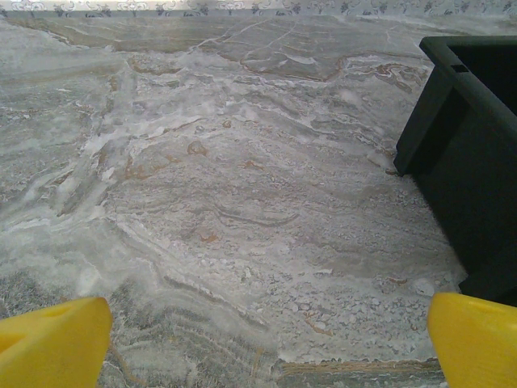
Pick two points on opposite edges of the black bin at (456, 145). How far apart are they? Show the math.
Actual size: about 12.1 cm
Edge pixels: (455, 37), (455, 251)
Size in pixels = 251 - 37 = 214 px
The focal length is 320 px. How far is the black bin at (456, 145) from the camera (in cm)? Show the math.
Distance from the camera = focal length * actual size / size in pixels = 320 * 12.1 / 214 = 18.1 cm
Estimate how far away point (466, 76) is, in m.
0.15
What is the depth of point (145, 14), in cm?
36.5
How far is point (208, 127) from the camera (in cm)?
24.2
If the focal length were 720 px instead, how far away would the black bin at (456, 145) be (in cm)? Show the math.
Distance from the camera = focal length * actual size / size in pixels = 720 * 12.1 / 214 = 40.7 cm
